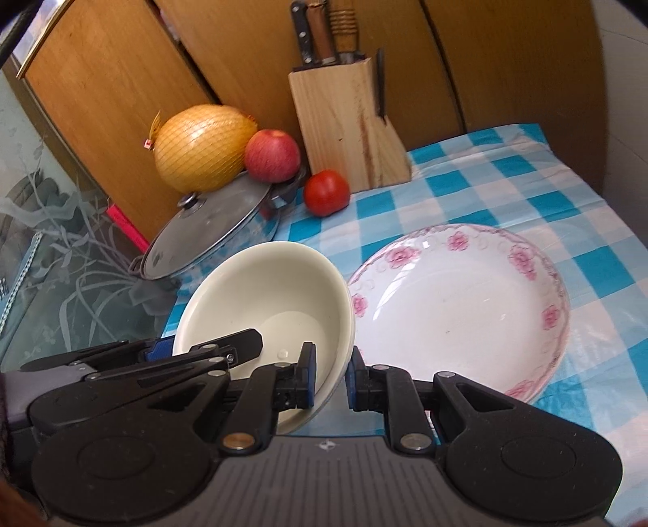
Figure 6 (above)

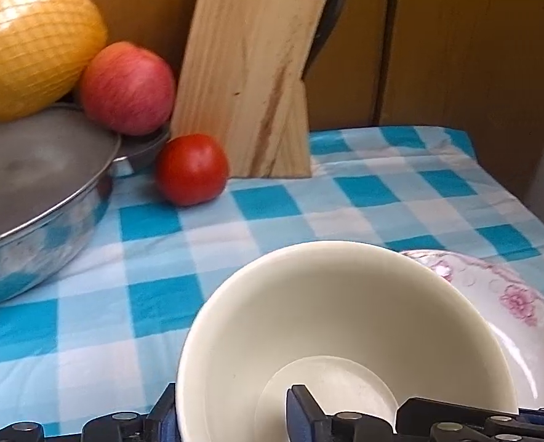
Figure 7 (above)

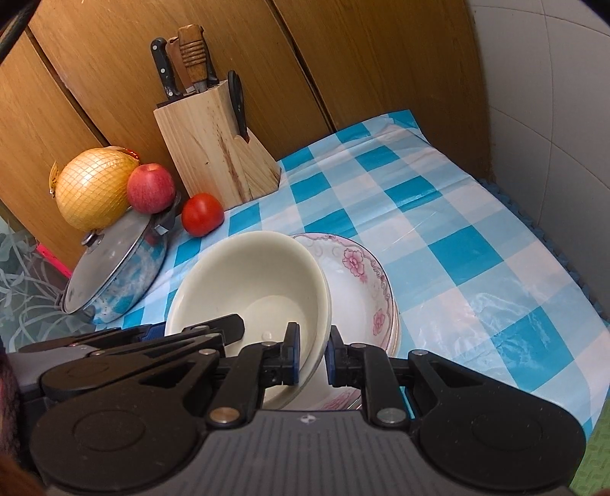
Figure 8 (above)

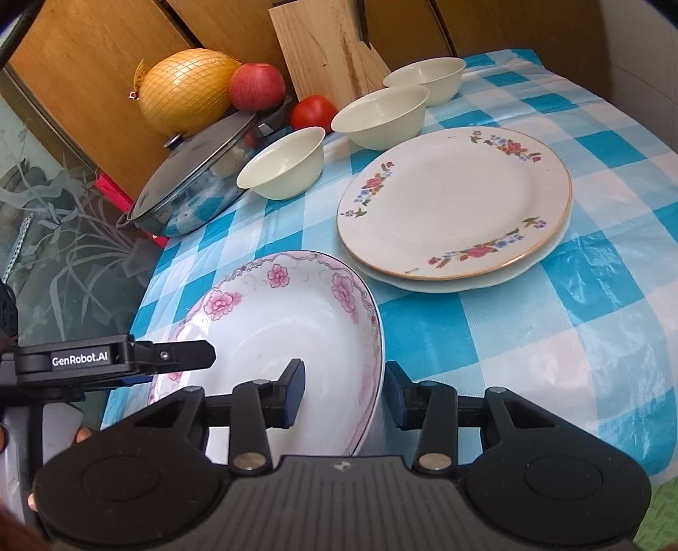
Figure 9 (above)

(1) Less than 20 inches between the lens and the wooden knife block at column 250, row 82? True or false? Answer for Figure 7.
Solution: True.
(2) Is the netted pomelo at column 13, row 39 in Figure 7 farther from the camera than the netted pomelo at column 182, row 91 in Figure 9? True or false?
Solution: False.
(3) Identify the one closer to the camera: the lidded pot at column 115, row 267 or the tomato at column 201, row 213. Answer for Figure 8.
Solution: The lidded pot.
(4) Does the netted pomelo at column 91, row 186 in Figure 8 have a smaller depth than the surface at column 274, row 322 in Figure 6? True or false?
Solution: False.
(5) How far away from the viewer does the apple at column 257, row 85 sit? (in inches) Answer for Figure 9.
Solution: Approximately 13.3 inches.
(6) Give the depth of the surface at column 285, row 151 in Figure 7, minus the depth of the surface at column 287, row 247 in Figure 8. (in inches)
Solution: 12.1 inches.
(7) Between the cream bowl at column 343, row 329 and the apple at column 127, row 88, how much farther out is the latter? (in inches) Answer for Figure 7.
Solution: Approximately 6.5 inches.
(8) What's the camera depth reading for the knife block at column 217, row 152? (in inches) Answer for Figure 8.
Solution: Approximately 15.3 inches.
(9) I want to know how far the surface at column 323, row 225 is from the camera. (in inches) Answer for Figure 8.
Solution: Approximately 13.3 inches.
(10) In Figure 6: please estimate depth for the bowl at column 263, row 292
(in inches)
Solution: Approximately 7.1 inches.
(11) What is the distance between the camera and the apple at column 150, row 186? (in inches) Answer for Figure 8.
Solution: Approximately 14.2 inches.
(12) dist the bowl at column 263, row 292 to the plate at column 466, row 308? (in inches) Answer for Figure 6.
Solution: Approximately 6.5 inches.
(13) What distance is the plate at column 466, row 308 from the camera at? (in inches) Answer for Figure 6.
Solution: Approximately 9.2 inches.
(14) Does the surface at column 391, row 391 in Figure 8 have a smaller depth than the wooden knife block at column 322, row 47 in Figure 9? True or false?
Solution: True.
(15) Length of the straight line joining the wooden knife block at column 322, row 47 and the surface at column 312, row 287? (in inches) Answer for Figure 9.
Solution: Approximately 14.4 inches.
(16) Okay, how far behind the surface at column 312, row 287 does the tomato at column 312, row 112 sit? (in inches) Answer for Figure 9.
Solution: Approximately 7.5 inches.
